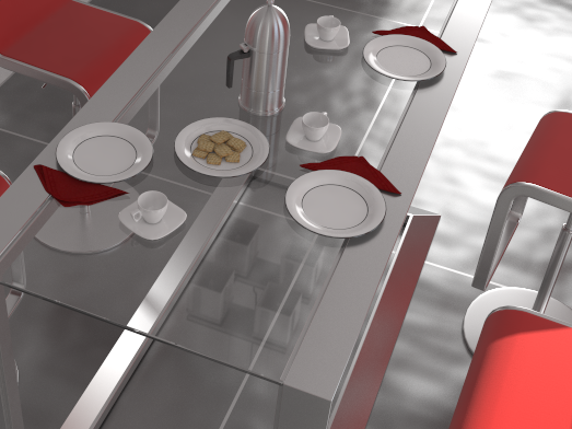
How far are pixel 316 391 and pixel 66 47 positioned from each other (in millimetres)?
1602

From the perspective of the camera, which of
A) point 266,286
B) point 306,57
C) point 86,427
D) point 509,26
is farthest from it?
point 509,26

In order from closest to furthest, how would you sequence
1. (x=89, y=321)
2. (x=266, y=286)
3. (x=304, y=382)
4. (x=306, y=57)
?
1. (x=304, y=382)
2. (x=266, y=286)
3. (x=306, y=57)
4. (x=89, y=321)

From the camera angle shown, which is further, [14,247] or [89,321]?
[89,321]

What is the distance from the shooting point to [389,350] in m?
3.10

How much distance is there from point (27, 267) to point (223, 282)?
383 mm

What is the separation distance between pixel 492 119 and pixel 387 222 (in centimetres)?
215

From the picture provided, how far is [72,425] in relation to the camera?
2770mm

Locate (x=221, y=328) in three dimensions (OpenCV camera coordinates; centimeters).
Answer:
(-12, 21, 181)

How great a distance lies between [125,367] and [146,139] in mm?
977

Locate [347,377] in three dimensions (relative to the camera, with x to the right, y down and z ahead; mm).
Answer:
(181, 484, 2957)

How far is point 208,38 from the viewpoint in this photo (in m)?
2.53

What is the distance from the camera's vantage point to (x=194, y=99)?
2327mm

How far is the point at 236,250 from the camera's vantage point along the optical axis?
6.44ft

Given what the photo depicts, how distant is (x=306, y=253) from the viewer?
1974 mm

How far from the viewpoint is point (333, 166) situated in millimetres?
2177

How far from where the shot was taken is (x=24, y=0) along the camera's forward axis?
295 centimetres

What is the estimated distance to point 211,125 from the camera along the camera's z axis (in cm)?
224

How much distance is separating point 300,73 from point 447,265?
4.02 ft

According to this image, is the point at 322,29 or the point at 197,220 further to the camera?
the point at 322,29

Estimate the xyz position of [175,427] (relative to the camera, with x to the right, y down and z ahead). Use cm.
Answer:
(-32, 61, 283)

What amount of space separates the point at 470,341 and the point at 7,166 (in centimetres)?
179

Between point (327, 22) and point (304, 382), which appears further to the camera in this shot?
point (327, 22)
